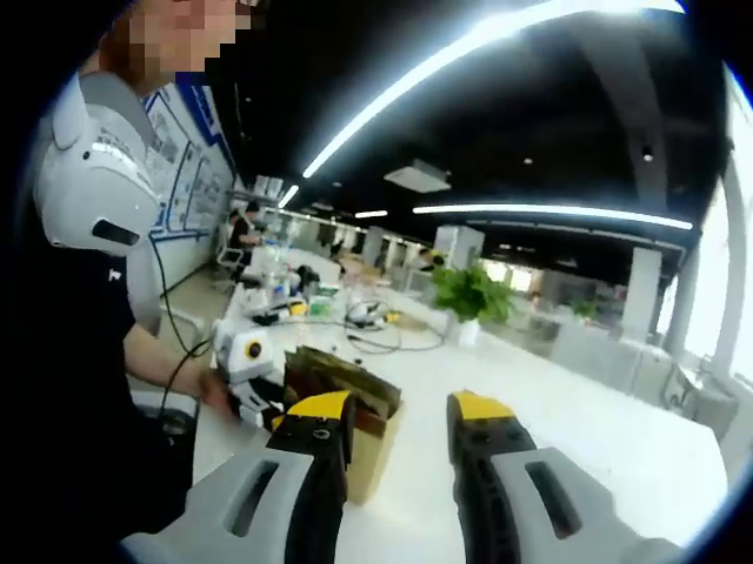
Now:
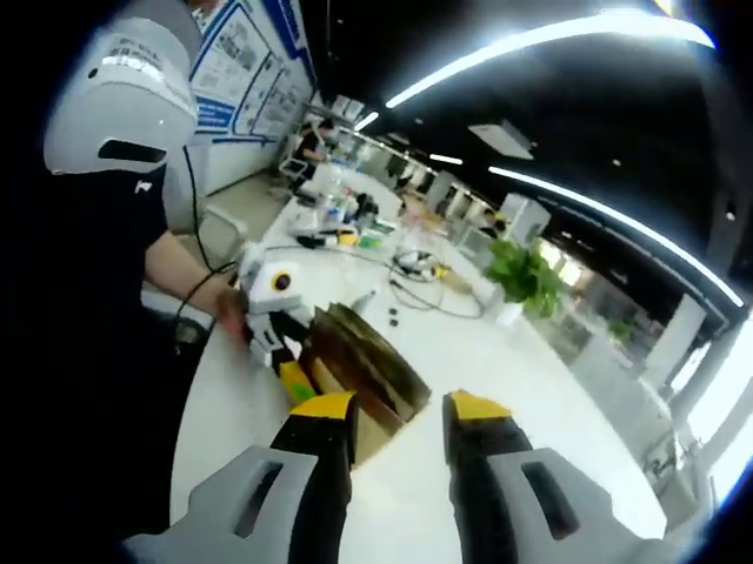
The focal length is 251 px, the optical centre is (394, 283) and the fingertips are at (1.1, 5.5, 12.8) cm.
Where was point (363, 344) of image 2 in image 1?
[334, 370]
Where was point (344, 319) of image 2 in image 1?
[311, 354]
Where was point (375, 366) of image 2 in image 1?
[347, 379]
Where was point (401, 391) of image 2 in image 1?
[376, 393]
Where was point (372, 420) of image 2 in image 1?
[360, 430]
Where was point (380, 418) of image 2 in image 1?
[367, 428]
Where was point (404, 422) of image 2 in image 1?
[386, 420]
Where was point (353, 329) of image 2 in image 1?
[322, 360]
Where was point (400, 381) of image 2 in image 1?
[373, 386]
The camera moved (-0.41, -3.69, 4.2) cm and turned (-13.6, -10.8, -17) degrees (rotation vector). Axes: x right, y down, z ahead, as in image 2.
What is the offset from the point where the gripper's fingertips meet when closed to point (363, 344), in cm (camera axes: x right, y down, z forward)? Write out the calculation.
In image 1: (334, 370)
Lens distortion: small
With the camera's turn undone = (334, 370) rotated by (13.6, 10.8, 17) degrees = (371, 293)
Shift in y = 293 - 344 = -51 px
Pixels from centre = 293 - 283 = 10 px
Depth = (focal length * move down - pixels from centre * move ahead) / shift = (251 * (-3.69) - 10 * 4.2) / (-51) = (-926.19 - 42) / (-51) = -968.19 / (-51) = 19.0 cm
Right of the camera ≈ -2.4 cm
Down from the camera ≈ 4.8 cm
Offset = (right, down, depth) - fingertips = (-2.4, 4.8, 19.0) - (1.1, 5.5, 12.8) = (-3.5, -0.7, 6.2) cm
Between the fingers? no
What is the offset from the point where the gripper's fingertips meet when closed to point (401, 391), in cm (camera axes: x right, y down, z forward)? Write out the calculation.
In image 1: (376, 393)
Lens distortion: small
With the camera's turn undone = (376, 393) rotated by (13.6, 10.8, 17) degrees = (402, 325)
Shift in y = 325 - 391 = -66 px
Pixels from centre = 325 - 283 = 42 px
Depth = (focal length * move down - pixels from centre * move ahead) / shift = (251 * (-3.69) - 42 * 4.2) / (-66) = (-926.19 - 176.4) / (-66) = -1102.59 / (-66) = 16.7 cm
Right of the camera ≈ 0.5 cm
Down from the camera ≈ 7.8 cm
Offset = (right, down, depth) - fingertips = (0.5, 7.8, 16.7) - (1.1, 5.5, 12.8) = (-0.6, 2.3, 3.9) cm
Between the fingers? no
